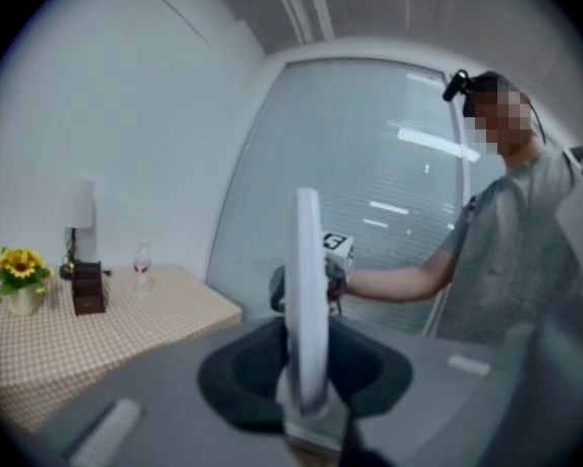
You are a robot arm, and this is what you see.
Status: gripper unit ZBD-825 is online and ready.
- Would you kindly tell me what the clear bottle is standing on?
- A table with a checkered cloth
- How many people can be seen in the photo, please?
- There is one person in the photo.
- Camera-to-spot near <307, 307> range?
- Roughly 8.1 centimeters
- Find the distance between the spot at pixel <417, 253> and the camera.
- Roughly 46.9 centimeters
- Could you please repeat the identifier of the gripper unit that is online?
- ZBD-825
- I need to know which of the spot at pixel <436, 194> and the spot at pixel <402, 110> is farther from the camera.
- The spot at pixel <402, 110>
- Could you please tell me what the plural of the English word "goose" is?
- The plural of "goose" is "geese".
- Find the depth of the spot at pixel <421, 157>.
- Roughly 49.0 centimeters
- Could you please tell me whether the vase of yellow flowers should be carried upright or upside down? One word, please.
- Upright
